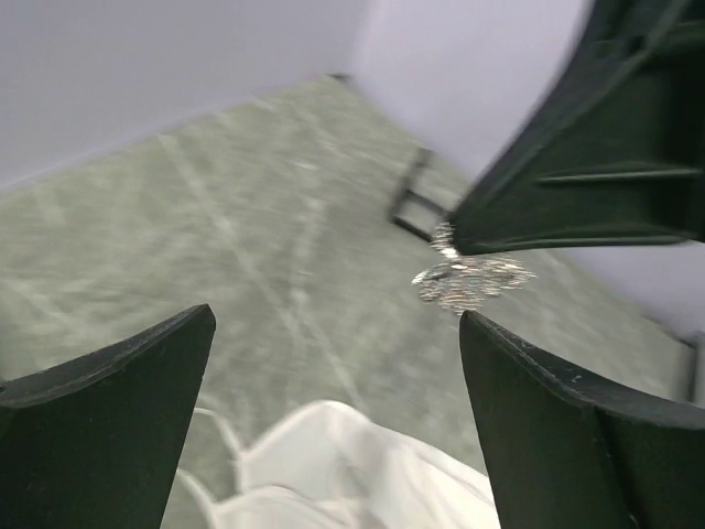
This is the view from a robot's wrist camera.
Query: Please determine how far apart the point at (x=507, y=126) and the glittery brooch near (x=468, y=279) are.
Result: 22.8 inches.
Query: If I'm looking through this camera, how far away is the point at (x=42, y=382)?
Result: 3.2 inches.
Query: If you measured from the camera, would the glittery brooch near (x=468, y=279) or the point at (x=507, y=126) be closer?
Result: The glittery brooch near (x=468, y=279).
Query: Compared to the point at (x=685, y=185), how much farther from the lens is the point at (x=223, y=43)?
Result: 15.2 inches.
